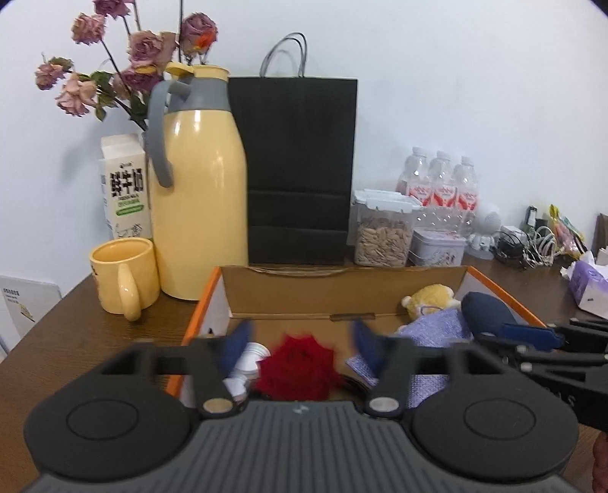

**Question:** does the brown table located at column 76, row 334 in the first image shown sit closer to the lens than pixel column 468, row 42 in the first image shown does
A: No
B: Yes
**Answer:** B

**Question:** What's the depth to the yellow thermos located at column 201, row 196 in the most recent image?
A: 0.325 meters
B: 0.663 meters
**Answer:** A

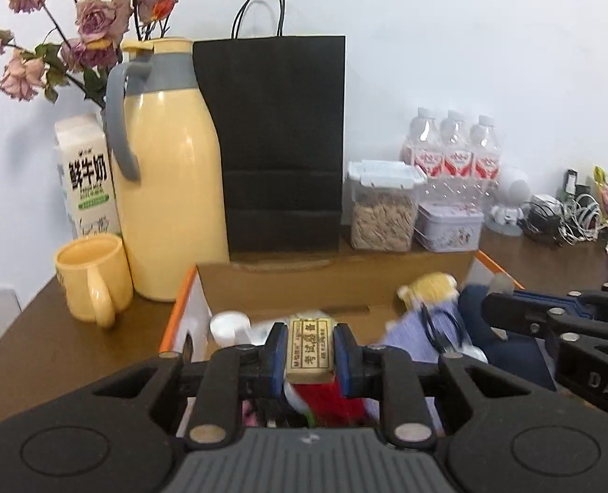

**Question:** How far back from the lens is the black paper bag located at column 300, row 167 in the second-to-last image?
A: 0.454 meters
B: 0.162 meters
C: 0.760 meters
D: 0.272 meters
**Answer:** A

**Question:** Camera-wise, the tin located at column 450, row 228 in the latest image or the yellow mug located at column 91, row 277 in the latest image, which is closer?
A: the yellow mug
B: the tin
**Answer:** A

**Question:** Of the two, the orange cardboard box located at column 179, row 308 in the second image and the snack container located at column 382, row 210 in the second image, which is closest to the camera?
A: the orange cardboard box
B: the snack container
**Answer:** A

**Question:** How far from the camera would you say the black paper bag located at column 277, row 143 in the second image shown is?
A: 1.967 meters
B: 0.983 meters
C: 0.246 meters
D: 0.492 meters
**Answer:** D

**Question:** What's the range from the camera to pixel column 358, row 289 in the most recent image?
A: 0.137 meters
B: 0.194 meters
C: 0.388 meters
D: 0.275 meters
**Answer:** C

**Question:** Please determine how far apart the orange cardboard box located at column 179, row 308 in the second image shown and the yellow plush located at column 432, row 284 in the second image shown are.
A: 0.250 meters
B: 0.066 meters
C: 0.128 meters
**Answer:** A

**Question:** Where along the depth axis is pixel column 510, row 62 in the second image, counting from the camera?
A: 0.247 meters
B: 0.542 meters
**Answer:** B

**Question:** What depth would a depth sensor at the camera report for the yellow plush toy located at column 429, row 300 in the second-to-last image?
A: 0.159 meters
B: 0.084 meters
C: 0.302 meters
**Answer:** C

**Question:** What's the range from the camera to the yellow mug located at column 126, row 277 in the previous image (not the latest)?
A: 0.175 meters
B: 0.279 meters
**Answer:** B

